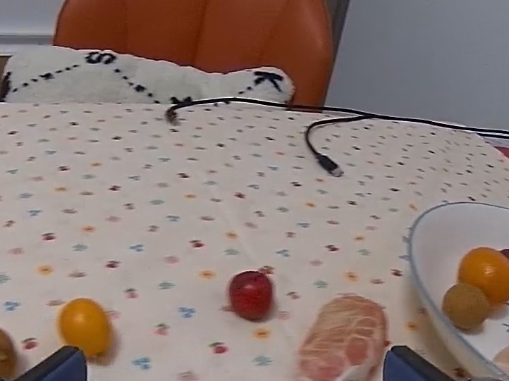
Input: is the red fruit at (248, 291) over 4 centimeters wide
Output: no
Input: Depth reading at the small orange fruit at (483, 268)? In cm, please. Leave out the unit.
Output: 28.7
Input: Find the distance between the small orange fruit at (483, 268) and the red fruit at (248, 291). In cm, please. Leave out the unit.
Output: 14.2
